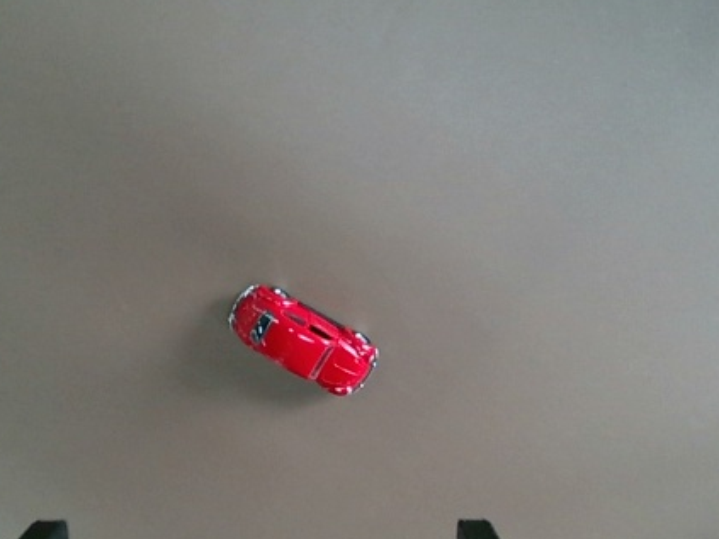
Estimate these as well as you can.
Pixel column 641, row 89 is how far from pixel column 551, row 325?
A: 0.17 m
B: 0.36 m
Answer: A: 0.17 m
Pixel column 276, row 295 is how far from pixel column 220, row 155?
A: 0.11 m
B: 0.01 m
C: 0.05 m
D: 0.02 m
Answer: A: 0.11 m
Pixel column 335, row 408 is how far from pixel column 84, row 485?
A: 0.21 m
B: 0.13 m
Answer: A: 0.21 m
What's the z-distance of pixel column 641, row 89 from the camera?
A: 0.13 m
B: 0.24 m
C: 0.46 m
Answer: C: 0.46 m
